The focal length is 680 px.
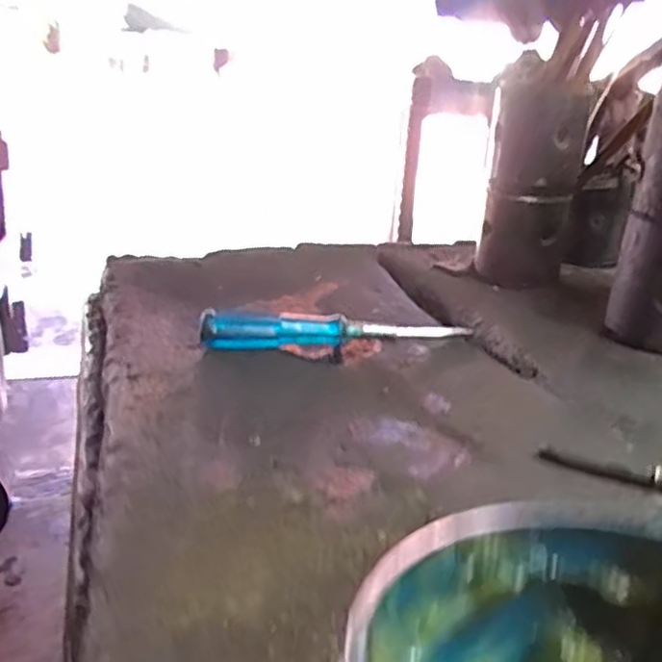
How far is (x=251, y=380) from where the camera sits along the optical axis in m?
0.459

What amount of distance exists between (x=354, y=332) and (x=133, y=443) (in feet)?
0.670

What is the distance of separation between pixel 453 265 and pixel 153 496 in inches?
17.97

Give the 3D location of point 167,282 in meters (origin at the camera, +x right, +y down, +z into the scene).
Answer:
(-0.155, -0.046, 0.643)

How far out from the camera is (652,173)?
1.530 ft

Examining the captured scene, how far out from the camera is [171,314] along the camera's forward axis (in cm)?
57.0

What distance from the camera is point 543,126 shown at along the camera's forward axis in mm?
575

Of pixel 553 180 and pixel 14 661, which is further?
pixel 14 661

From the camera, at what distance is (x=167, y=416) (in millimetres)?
390

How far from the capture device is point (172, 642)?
228 mm

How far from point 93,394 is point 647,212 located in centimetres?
40.8

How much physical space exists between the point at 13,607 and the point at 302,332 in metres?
1.184

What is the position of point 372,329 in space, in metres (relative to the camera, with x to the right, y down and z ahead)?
(0.032, -0.001, 0.510)

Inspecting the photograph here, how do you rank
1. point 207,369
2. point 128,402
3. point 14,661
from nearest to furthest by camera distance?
1. point 128,402
2. point 207,369
3. point 14,661

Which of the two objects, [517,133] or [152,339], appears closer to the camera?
[152,339]

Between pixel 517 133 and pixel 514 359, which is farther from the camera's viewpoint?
pixel 517 133

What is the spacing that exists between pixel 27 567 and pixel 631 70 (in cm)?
148.3

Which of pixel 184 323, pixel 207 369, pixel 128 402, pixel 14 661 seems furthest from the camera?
pixel 14 661

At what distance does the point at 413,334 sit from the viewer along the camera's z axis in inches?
20.26

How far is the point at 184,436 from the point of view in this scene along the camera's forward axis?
367mm

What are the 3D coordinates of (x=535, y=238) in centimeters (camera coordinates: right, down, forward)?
(19.1, -8.7, 63.2)

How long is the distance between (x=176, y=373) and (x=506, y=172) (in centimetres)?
34.7

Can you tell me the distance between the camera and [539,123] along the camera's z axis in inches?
22.67
